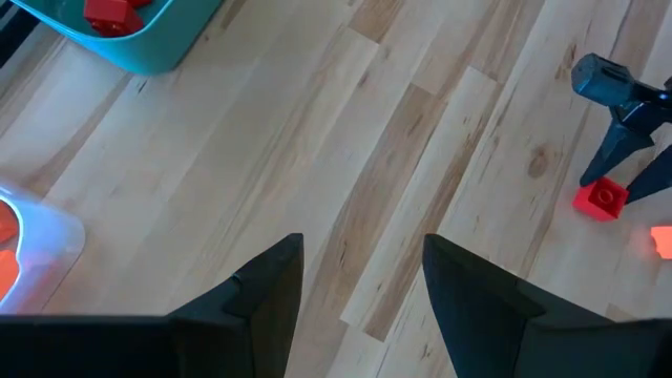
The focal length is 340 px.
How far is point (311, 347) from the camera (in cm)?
28.0
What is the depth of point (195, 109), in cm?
30.3
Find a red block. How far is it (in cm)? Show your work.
Location: (601, 198)
Opposite edges: (591, 217), (610, 181)
Size in the image = √((610 − 591)² + (217 − 181)²) = 41 px
Real size ≈ 3.8 cm
Depth = focal length × real size / size in the image = 340 × 3.8 / 41 = 31.5 cm
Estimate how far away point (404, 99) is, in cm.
32.8
